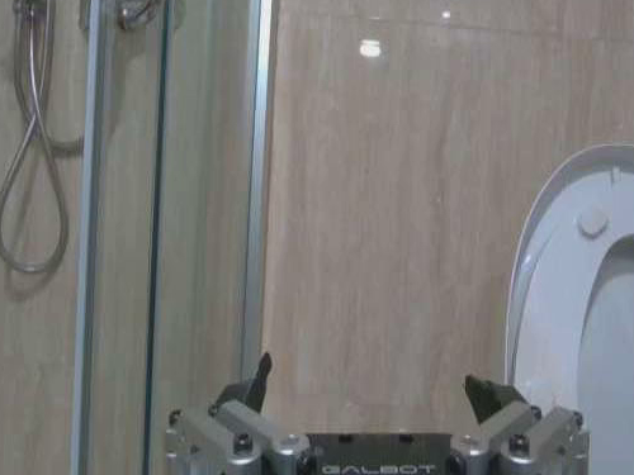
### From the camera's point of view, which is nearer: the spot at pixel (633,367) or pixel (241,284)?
the spot at pixel (633,367)

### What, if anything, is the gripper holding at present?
The gripper is not holding anything.

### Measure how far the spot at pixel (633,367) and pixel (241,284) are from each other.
around 64.4 cm

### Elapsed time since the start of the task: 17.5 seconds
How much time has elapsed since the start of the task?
17.5 seconds

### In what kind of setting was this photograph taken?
The photograph was taken in a bathroom with beige, glossy wall tiles.

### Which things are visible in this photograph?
A toilet seat, a glass shower enclosure with metal framing, a metallic shower hose, a tiled wall and a robotic gripper are visible.

